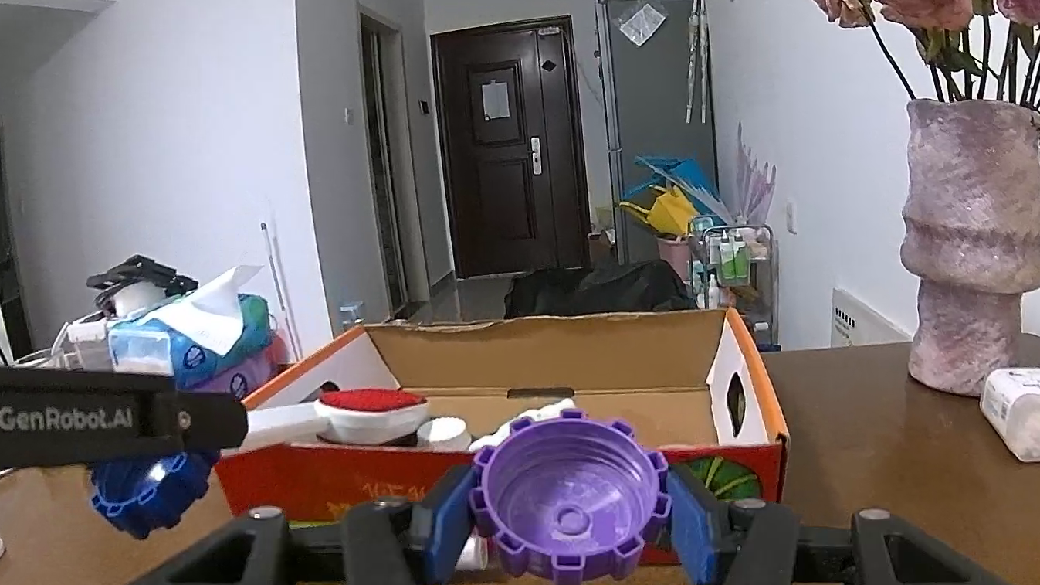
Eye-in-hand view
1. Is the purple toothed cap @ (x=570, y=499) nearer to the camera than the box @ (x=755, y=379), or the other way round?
purple toothed cap
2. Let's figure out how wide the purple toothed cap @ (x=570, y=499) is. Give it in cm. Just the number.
4.6
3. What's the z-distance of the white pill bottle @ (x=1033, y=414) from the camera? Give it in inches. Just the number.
11.5
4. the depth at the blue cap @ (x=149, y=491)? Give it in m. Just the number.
0.140
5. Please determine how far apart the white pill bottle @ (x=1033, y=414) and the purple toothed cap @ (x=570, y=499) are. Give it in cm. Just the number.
34.4
